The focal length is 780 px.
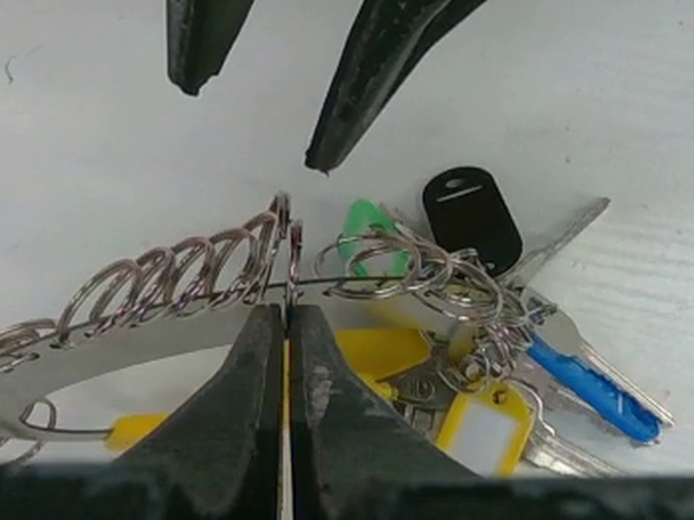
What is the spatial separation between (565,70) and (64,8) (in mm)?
179

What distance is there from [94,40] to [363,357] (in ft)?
0.520

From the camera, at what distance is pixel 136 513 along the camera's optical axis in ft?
0.107

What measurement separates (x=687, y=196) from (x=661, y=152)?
15 millimetres

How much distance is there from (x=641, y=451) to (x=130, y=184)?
6.91 inches

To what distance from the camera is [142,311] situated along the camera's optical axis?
0.517ft

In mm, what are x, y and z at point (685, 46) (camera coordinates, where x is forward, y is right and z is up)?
(238, 102, 65)

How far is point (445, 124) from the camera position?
0.803 ft

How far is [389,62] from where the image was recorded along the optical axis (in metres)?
0.113

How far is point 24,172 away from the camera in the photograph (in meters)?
0.266

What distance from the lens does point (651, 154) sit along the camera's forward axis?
23.3cm

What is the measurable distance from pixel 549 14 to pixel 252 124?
0.102 m

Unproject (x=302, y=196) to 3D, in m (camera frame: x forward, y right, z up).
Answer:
(0.247, -0.015, 0.021)

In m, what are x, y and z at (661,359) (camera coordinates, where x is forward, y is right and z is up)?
(0.221, 0.086, -0.027)

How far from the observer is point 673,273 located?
0.225m

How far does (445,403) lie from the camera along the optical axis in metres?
0.212

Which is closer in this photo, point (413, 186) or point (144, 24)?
point (413, 186)

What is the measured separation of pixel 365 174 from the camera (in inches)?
9.66

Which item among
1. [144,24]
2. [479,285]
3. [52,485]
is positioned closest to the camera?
[52,485]

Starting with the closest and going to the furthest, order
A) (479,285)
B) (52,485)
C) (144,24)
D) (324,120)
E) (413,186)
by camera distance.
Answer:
(52,485), (324,120), (479,285), (413,186), (144,24)

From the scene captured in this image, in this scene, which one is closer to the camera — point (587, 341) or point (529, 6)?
point (587, 341)

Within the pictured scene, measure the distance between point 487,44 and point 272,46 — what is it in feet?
0.234

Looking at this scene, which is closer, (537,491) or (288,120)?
(537,491)
